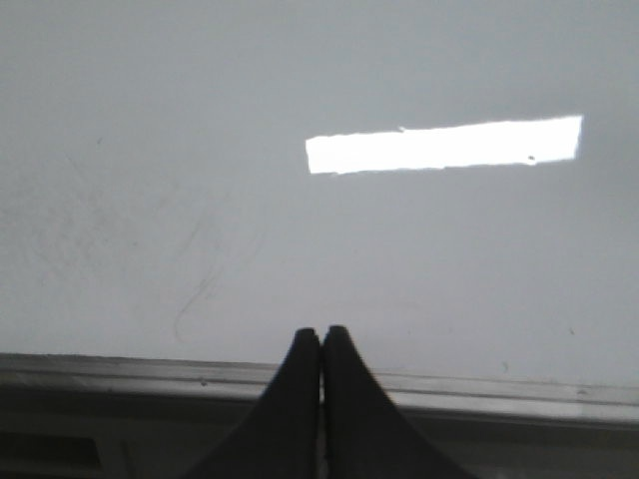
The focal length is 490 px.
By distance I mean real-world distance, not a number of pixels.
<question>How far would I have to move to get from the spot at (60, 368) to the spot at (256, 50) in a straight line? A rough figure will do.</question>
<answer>24cm</answer>
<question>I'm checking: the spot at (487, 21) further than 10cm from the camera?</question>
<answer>yep</answer>
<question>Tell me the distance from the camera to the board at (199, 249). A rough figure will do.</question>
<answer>30cm</answer>
